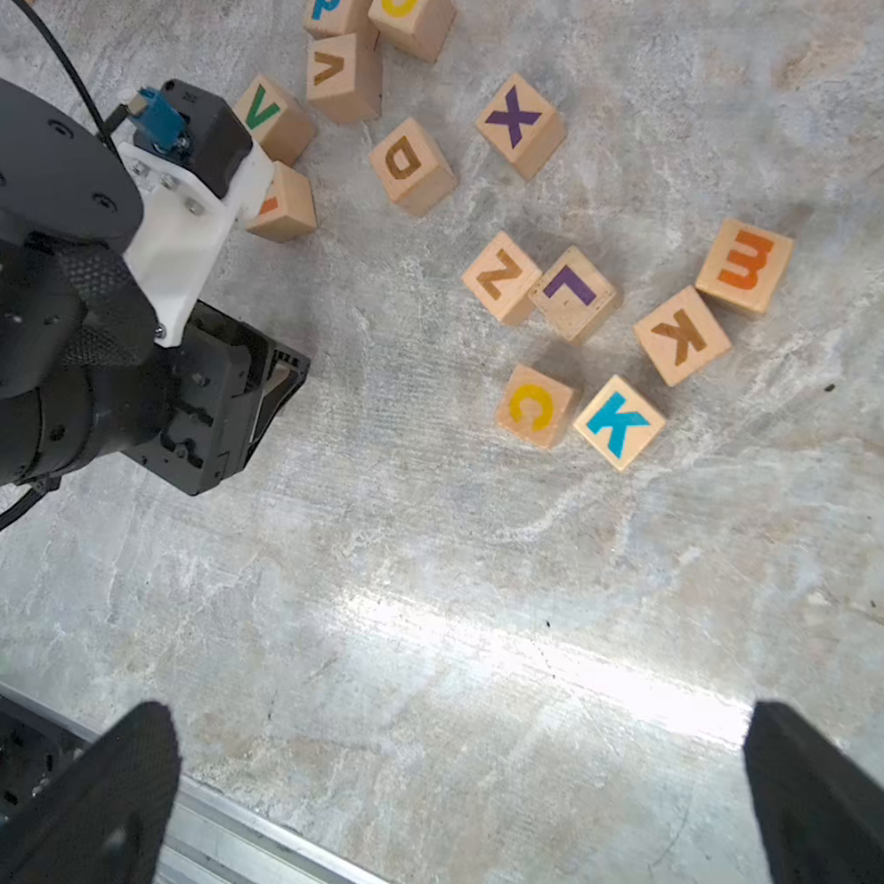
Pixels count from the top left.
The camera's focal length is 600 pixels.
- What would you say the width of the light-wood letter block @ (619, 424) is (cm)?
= 3.0
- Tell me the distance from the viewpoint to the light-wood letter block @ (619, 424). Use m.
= 0.264
